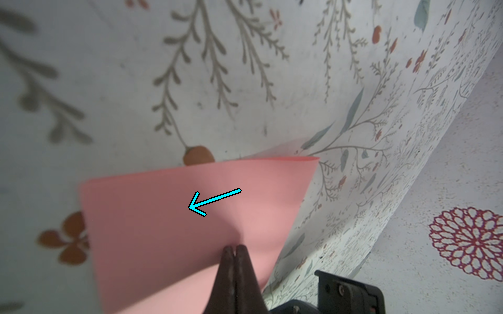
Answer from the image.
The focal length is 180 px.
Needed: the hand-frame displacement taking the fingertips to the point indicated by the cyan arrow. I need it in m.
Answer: 0.017 m left, 0.041 m up, 0.009 m back.
